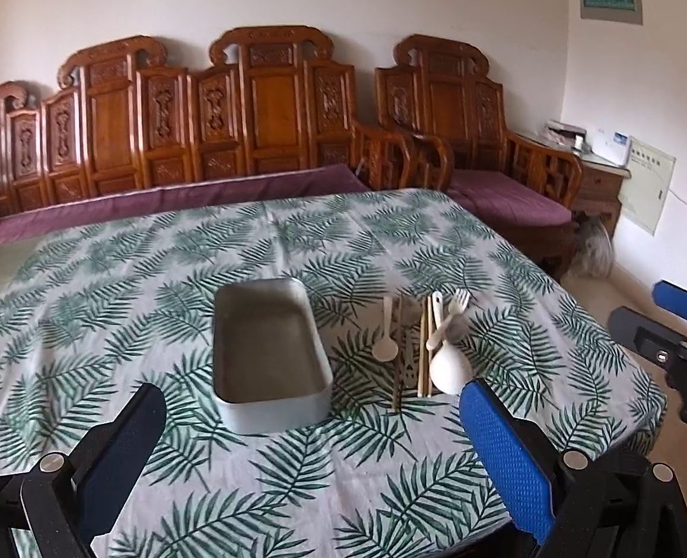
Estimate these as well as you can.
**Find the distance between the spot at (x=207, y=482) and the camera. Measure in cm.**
Close to 29.2cm.

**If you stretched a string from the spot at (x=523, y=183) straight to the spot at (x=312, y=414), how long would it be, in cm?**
About 163.1cm, straight-line.

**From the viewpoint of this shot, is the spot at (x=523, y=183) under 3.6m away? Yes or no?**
Yes.

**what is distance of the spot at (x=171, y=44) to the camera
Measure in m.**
It's roughly 1.178m from the lens.

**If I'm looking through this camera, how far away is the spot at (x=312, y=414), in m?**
Maybe 0.350m.

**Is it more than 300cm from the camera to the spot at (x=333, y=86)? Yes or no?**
No.

